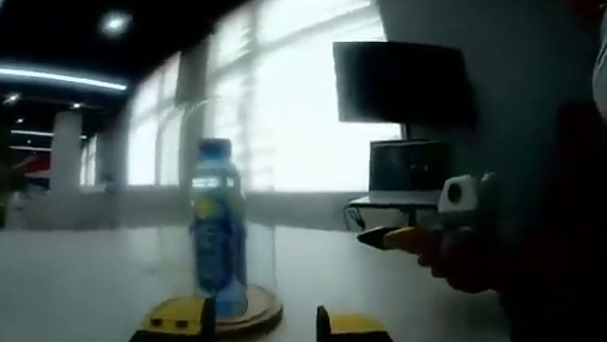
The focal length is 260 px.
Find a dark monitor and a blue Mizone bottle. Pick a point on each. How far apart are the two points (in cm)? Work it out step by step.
Dark monitor: at (388, 81), depth ~ 96.4 cm
Blue Mizone bottle: at (216, 196), depth ~ 28.9 cm
Gap across the image ~ 70.9 cm
Depth gap = 96.4 - 28.9 = 67.5 cm
Total distance = sqrt(gap across the image**2 + depth gap**2) = sqrt(70.9**2 + 67.5**2) = 97.9 cm
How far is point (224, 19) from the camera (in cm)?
238.9
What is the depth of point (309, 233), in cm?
102.8
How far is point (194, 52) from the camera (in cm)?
270.3
